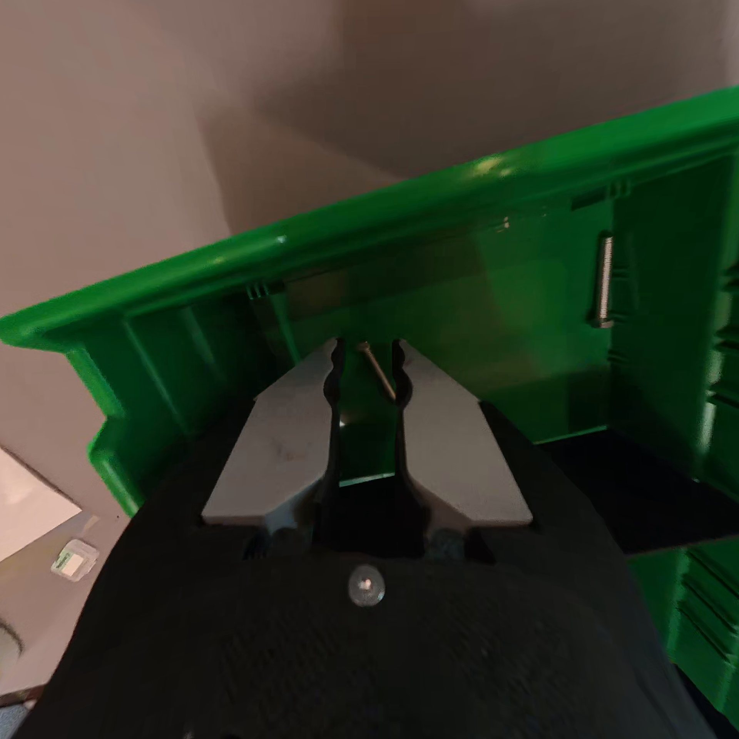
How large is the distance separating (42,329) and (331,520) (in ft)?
0.497

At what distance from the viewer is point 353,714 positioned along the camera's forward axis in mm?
38

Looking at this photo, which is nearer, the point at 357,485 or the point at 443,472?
the point at 443,472

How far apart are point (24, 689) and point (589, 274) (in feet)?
1.972

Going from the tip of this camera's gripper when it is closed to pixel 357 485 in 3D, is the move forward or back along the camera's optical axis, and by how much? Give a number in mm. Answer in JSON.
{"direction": "forward", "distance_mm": 48}

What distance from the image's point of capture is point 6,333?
2.57 inches

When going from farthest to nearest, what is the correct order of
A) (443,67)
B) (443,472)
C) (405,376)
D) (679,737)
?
(443,67) → (405,376) → (443,472) → (679,737)

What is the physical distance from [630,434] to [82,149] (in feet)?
1.018

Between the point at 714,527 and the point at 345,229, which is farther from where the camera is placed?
the point at 714,527

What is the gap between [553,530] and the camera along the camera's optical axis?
61mm

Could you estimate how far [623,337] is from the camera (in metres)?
0.162

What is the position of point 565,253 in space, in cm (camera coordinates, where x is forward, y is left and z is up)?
(15.6, -9.9, 5.9)

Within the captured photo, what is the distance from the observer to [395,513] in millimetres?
170

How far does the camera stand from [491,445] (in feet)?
0.262

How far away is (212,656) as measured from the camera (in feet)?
0.140

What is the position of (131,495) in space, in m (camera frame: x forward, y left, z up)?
(0.082, 0.063, -0.033)

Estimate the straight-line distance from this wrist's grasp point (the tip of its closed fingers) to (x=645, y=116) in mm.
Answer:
114

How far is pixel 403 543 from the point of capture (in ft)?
0.502

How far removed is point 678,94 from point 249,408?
8.57 inches

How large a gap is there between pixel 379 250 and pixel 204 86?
0.341 ft

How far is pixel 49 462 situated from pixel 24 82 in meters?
0.205

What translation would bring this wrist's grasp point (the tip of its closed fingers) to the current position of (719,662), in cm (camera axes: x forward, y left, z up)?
(0.8, -18.1, -16.6)

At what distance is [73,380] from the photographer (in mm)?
182

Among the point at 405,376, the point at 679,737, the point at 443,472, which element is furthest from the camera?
the point at 405,376

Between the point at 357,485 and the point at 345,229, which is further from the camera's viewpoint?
the point at 357,485

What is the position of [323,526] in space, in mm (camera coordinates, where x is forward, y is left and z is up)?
(170, 25, -86)

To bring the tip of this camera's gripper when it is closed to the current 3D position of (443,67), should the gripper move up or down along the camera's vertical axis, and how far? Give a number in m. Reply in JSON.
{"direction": "up", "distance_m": 0.112}
